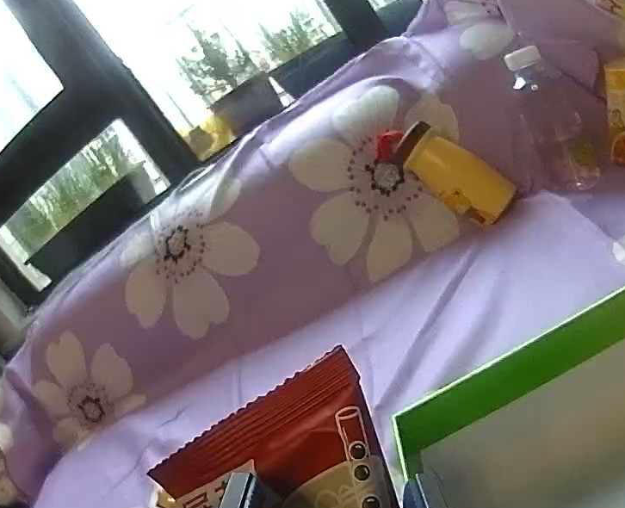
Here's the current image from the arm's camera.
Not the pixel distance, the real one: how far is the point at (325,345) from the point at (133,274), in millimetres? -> 337
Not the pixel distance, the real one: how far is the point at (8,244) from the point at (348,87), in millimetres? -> 1258
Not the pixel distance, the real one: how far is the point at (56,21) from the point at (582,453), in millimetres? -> 1394
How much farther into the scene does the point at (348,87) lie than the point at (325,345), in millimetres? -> 164
